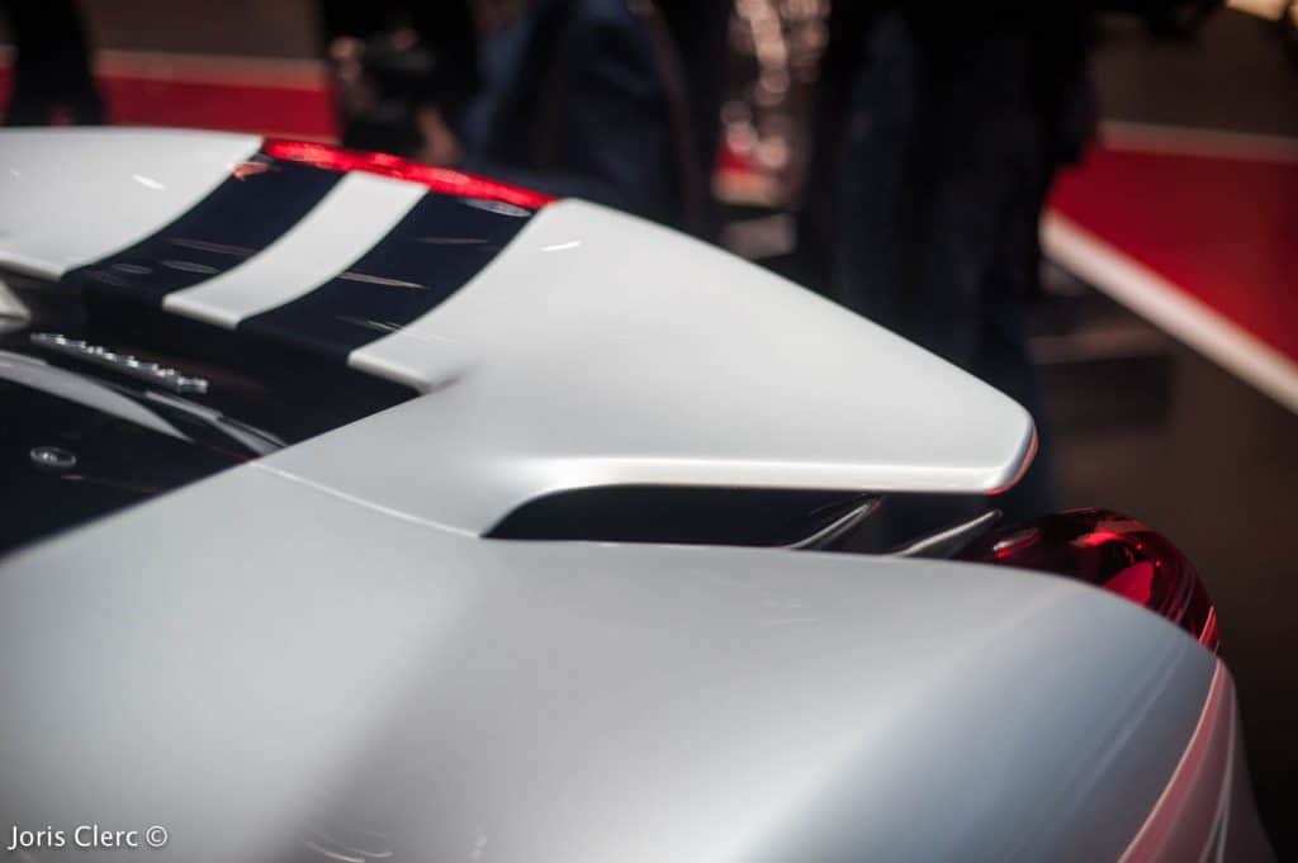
Report the depth difference of the glossy red lens near (x=403, y=172) with respect to point (x=288, y=669).

2.2 feet

Report the depth difference of point (x=743, y=330) with respect to point (x=440, y=710).

1.3 feet

The chrome lettering on car — depth?

6.9 feet

From this vantage point, how far off is point (x=906, y=375)?

6.8 feet

How far is the glossy red lens near (x=403, y=172) away from the chrome lettering on car near (x=121, y=363)?

1.5 feet

Quick check: how far is point (x=440, y=710) from point (x=288, y=669)?

0.4 feet

